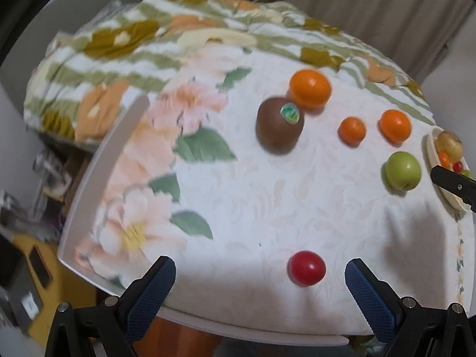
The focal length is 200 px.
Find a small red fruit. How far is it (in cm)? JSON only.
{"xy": [306, 268], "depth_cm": 16.0}
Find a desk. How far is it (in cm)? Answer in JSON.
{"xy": [295, 210], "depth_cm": 20.2}
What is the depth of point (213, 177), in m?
0.197
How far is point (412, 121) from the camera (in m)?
0.324
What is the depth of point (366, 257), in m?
0.200
